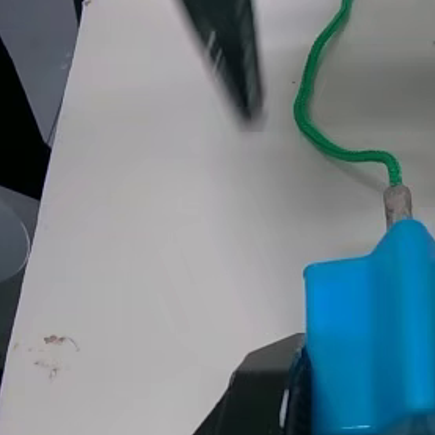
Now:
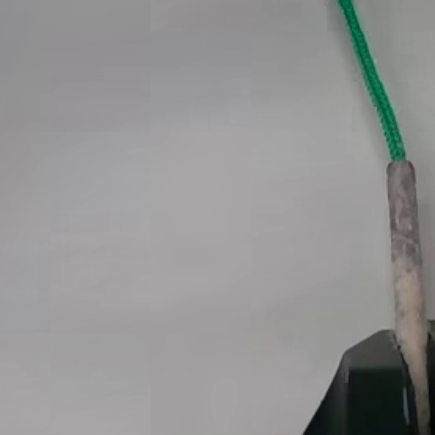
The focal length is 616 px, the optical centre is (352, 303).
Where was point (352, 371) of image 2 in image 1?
on the gripper
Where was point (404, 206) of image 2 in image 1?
moved
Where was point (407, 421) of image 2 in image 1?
on the gripper
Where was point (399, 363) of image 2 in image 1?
on the gripper
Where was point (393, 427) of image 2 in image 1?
on the gripper
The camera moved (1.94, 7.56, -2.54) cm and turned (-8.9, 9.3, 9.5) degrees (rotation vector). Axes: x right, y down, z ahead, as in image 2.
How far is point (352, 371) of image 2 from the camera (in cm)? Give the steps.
Match in image 1: it moves with the camera, so can't triangulate
Depth by eye ≈ 7.7 cm
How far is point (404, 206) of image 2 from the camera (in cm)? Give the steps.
Match in image 1: it moved, so can't triangulate
Depth by eye ≈ 9.8 cm
